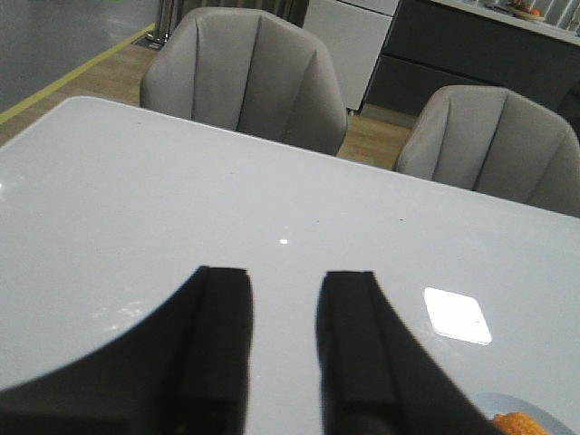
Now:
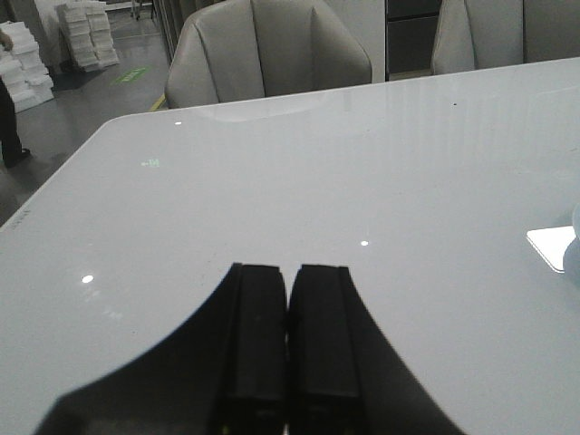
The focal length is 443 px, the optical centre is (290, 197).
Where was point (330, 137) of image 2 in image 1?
[282, 215]
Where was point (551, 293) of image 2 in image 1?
out of view
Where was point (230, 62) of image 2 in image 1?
[218, 70]
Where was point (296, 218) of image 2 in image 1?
hidden
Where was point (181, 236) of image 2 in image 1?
[103, 298]
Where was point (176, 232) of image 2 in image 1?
[99, 289]
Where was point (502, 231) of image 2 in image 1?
hidden
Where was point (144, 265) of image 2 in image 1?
[55, 325]
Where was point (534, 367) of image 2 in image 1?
out of view
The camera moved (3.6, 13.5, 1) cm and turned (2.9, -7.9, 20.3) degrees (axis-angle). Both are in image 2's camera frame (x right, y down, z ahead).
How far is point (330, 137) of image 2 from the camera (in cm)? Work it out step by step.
Same point in image 1: (282, 215)
Lens distortion: small
Corrected for the turn = (282, 215) rotated by (-2.9, 7.9, -20.3) degrees = (353, 228)
Disparity in y = 228 - 137 = 91 px
Pixels from centre = 228 - 197 = 31 px
Depth = (focal length · move down - pixels from centre · move ahead) / disparity = (443 · 13.5 - 31 · 1) / 91 = (5980.5 - 31) / 91 = 5949.5 / 91 = 65.4 cm
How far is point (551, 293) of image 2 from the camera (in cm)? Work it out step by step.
Same point in image 1: out of view, so can't triangulate
Depth by eye ≈ 33.2 cm
